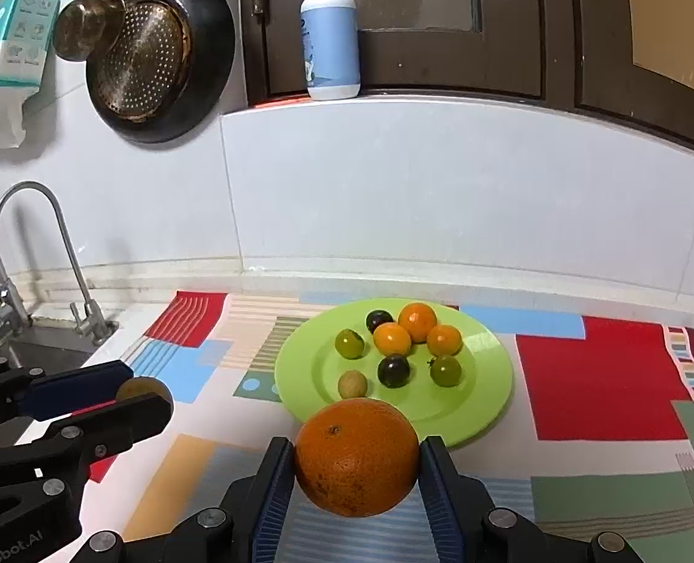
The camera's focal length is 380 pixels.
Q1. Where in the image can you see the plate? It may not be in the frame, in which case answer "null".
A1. (486, 377)

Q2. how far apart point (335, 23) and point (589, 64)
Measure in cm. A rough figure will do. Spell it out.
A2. Thirty centimetres.

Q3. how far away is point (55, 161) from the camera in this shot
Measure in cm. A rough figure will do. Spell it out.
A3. Forty-six centimetres.

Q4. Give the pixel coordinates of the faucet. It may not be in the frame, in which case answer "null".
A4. (93, 318)

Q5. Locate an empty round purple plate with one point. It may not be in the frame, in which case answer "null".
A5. null

